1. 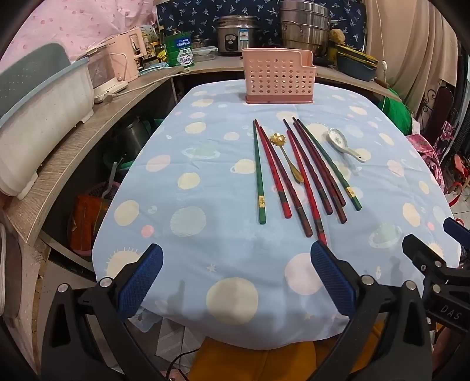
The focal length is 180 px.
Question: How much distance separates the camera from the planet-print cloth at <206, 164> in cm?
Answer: 28.6 cm

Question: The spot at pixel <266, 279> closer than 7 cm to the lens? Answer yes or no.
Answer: no

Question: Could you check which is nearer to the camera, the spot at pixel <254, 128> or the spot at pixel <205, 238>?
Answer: the spot at pixel <205, 238>

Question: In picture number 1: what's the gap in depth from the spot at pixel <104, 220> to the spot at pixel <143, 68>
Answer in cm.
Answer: 51.6 cm

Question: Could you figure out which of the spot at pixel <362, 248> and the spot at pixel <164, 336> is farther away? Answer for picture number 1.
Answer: the spot at pixel <164, 336>

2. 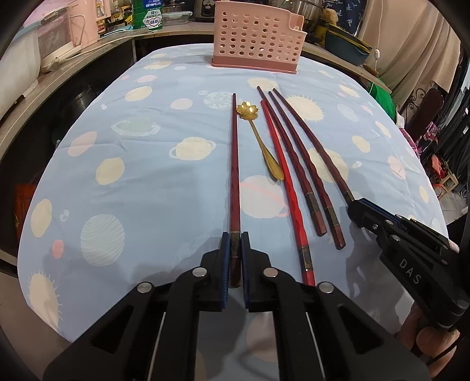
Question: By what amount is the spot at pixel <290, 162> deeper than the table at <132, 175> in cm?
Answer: 2.8 cm

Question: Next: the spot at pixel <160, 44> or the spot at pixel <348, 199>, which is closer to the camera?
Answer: the spot at pixel <348, 199>

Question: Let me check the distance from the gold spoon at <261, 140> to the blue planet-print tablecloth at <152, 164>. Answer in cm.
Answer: 11.4 cm

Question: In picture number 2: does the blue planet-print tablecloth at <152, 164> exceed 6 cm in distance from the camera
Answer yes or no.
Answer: yes

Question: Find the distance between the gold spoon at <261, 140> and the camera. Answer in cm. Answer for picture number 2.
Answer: 18.8 cm

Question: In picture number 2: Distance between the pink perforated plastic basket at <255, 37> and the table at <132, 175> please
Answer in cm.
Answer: 32.1 cm

